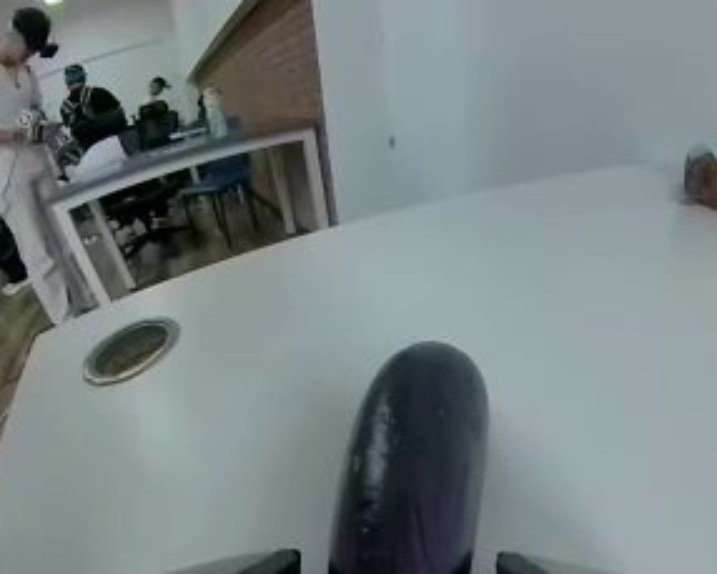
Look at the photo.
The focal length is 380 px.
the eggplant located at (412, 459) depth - 0.098 meters
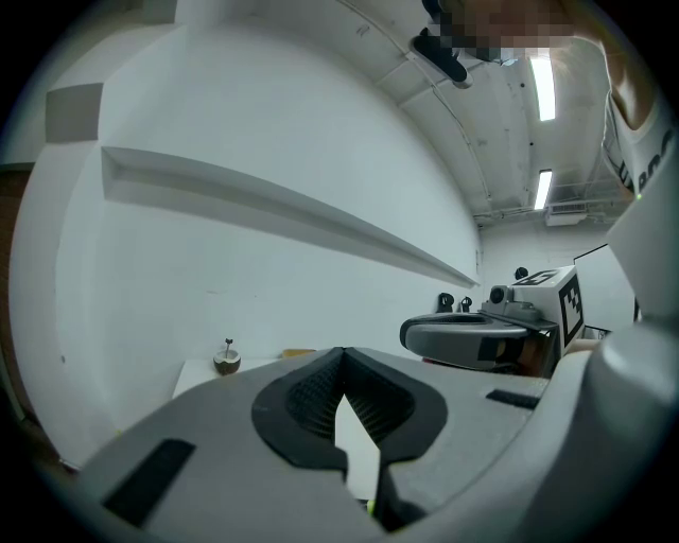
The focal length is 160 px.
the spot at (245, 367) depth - 0.542 meters
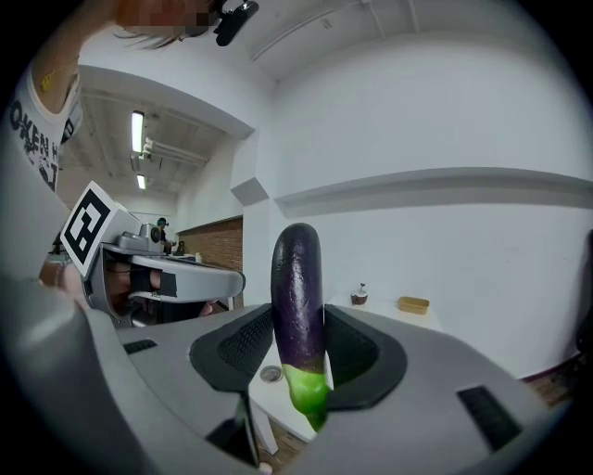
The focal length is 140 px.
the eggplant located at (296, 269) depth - 0.106 meters
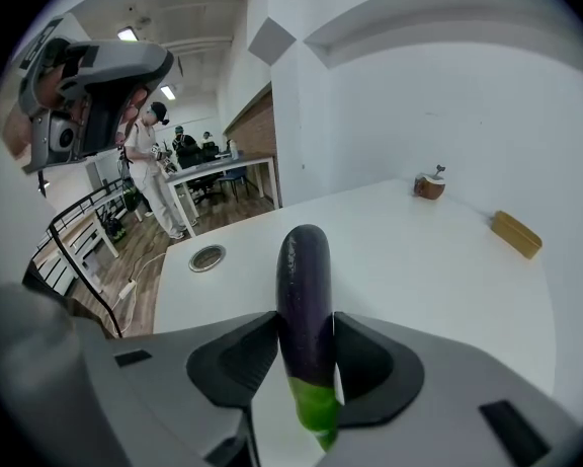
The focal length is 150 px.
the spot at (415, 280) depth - 0.175 meters
